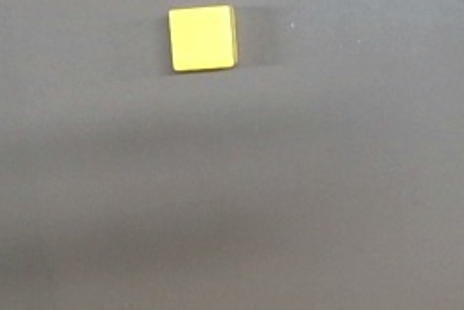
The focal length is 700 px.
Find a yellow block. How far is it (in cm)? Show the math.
Position in the image: (202, 31)
Edges: (172, 40), (237, 36)
Apparent size = √((237 - 172)² + (40 - 36)²) = 65 px
Physical size ≈ 5.5 cm
Distance = focal length · physical size / apparent size = 700 · 5.5 / 65 = 59.2 cm
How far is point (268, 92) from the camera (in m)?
0.622
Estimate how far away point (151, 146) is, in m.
0.639
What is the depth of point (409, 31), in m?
0.602
